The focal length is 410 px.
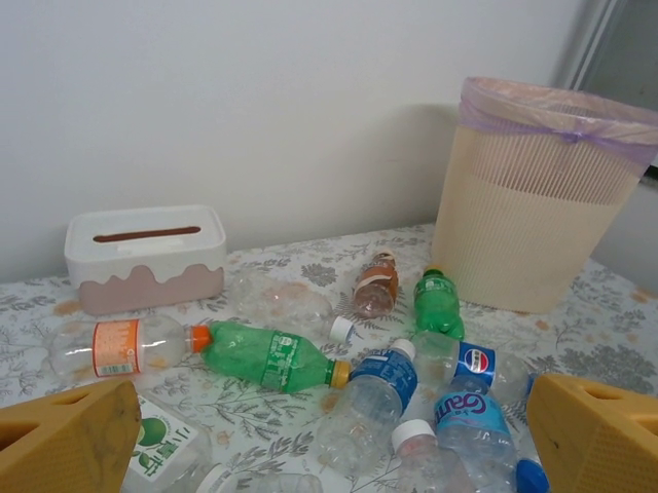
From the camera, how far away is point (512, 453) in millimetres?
383

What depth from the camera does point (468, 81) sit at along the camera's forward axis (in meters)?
0.57

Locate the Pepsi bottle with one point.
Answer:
(475, 362)

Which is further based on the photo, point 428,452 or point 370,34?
point 370,34

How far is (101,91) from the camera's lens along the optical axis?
52.4cm

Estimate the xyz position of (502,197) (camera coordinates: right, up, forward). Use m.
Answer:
(0.236, 0.065, 0.535)

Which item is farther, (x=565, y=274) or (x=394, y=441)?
(x=565, y=274)

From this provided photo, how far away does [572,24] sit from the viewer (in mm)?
828

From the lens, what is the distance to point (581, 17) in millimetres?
831

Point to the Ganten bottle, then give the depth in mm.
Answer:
(465,416), 394 mm

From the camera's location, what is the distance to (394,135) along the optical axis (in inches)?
30.23

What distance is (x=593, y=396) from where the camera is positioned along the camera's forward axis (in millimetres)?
78

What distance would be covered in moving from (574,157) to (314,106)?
387mm

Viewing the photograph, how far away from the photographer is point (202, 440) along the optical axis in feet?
1.16

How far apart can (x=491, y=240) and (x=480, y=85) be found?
216 mm

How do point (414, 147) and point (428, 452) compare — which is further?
point (414, 147)

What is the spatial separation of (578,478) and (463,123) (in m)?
0.55

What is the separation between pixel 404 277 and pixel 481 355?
0.23m

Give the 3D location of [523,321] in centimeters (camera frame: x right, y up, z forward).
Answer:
(30.4, -11.5, 61.4)
